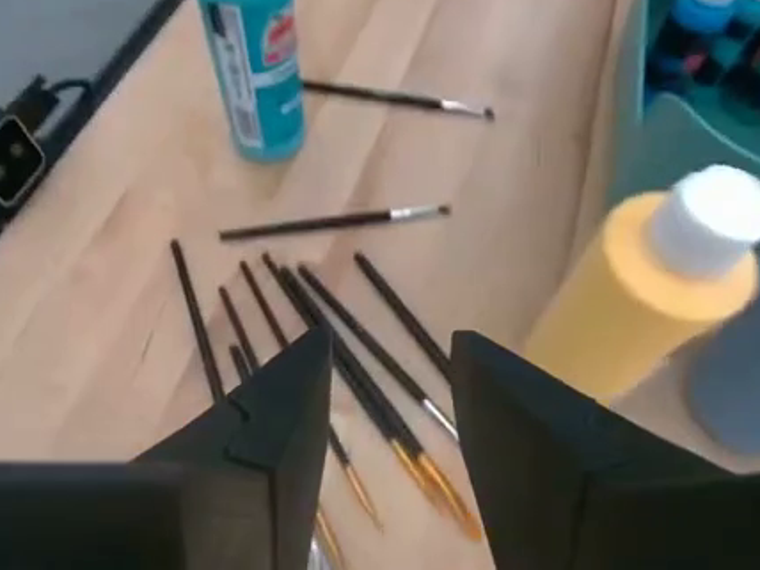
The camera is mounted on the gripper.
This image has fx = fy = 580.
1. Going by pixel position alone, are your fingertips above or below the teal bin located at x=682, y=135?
In the camera image, the fingertips are below the teal bin located at x=682, y=135.
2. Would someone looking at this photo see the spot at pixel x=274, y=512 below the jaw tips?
Yes.
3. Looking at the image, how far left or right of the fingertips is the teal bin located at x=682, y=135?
Estimate: 0.135 m right.
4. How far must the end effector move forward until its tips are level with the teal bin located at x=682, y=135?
The teal bin located at x=682, y=135 is 0.157 m ahead.
